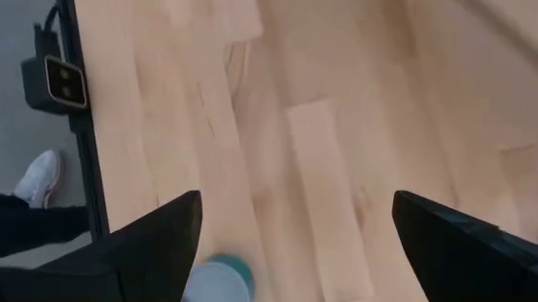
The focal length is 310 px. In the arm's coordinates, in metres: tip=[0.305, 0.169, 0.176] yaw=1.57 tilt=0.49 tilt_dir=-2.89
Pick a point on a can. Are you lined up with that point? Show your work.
Can: at (216, 287)
Where the gripper would land: (309, 190)
Offset right in the image ~ -0.078 m
Offset up in the image ~ -0.080 m
Image right, in the arm's axes = (cos(yaw), sin(yaw)) = (cos(1.57), sin(1.57)) = (0.001, 1.000)
Image up, in the arm's axes = (-sin(yaw), cos(yaw)) = (-1.000, 0.001)
Move = offset right * image right + offset up * image up = -0.078 * (0.001, 1.000) + (-0.080) * (-1.000, 0.001) = (0.080, -0.078) m
Target = tip + move = (0.305, 0.169) + (0.080, -0.078) = (0.385, 0.091) m
Distance to move = sqrt(0.080**2 + (-0.078)**2) = 0.112 m
Lined up (within 0.02 m)? 0.112 >= 0.02, so no
